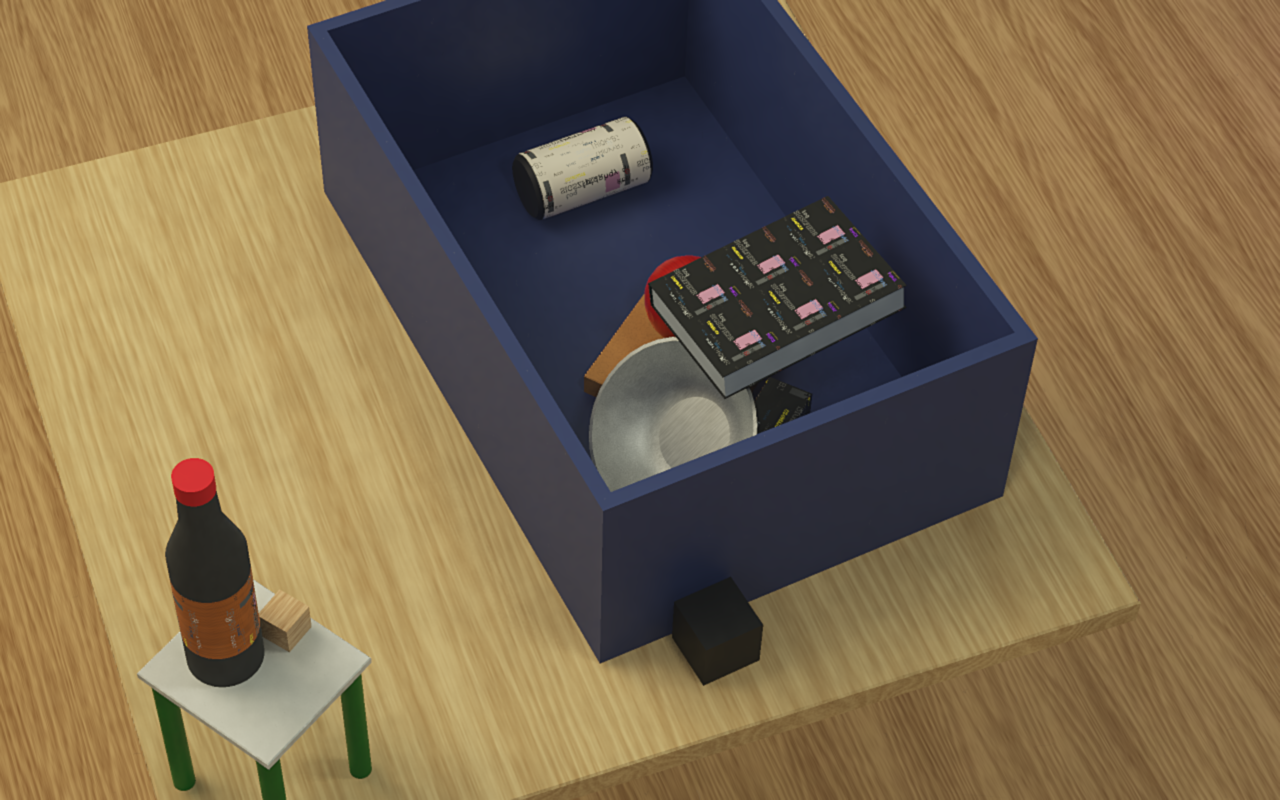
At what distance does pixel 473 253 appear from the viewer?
2516 millimetres

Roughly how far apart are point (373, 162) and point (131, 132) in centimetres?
120.3

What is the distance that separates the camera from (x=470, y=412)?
2341 mm

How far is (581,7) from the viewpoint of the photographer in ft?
8.279

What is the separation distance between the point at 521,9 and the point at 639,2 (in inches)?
5.20

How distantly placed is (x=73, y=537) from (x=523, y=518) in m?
0.940

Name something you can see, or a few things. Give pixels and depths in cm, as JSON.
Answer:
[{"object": "cube", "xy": [284, 620], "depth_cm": 202.6}, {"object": "can", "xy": [582, 168], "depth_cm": 250.8}]

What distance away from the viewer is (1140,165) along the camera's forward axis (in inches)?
136.42

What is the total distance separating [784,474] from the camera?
7.064 feet

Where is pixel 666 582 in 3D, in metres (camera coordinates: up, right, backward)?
(-0.151, 0.022, -2.191)

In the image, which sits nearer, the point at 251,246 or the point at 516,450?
the point at 516,450

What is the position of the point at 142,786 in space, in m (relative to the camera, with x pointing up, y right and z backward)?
(-0.417, -0.536, -2.860)

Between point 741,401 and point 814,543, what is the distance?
13.7 centimetres

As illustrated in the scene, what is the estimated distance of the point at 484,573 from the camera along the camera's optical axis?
229.2 centimetres

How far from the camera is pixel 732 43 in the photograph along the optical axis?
99.39 inches

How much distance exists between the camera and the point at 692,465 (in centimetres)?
209.5

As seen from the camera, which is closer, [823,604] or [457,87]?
[823,604]

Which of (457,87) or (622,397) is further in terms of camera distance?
(457,87)
